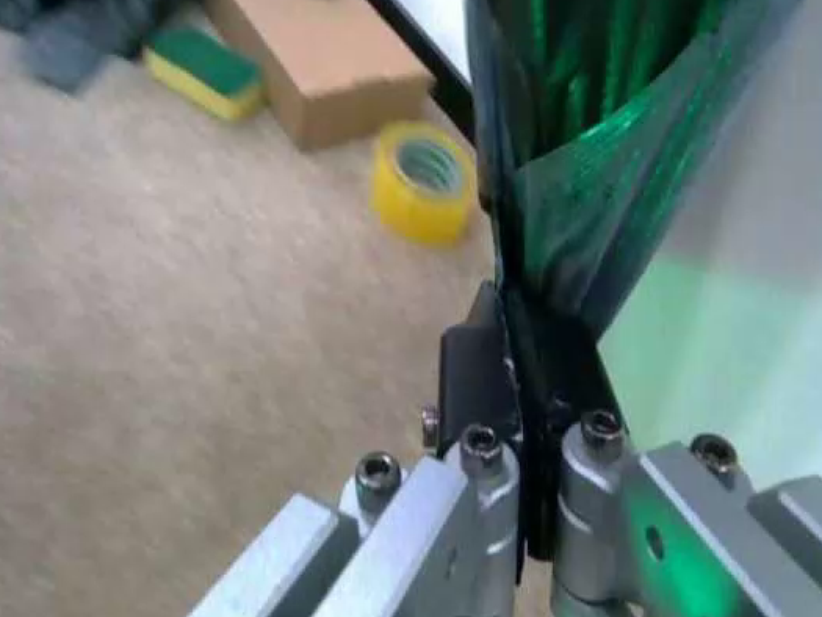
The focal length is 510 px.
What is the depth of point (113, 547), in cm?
30.9
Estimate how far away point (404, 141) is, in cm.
60.2
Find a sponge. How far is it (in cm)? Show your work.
Location: (205, 66)
Edges: (188, 99), (225, 45)
Apparent size = sqrt((225 - 188)^2 + (99 - 45)^2) = 65 px
Physical size: about 7.1 cm
Depth = focal length * physical size / apparent size = 510 * 7.1 / 65 = 55.7 cm
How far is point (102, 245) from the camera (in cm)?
42.5
